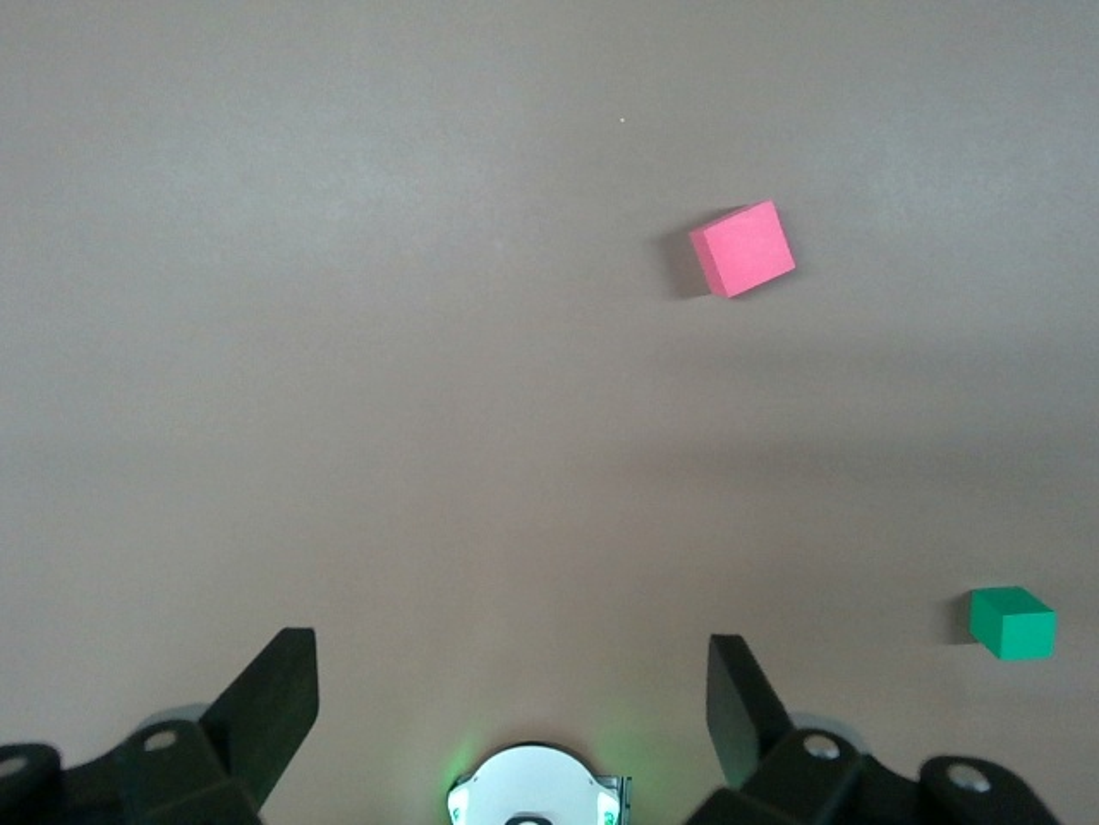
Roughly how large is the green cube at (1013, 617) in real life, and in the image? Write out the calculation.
Physical size: about 6.8 cm
Opposite edges: (1013, 588), (1013, 659)
Size in pixels = 659 - 588 = 71 px
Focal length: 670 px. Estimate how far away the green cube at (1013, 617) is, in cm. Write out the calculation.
Depth = focal length * physical size / size in pixels = 670 * 6.8 / 71 = 64.2 cm
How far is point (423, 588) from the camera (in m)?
0.675
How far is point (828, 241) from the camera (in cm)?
59.0
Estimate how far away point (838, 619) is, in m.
0.679
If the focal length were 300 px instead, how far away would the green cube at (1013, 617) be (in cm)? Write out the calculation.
Depth = focal length * physical size / size in pixels = 300 * 6.8 / 71 = 28.7 cm
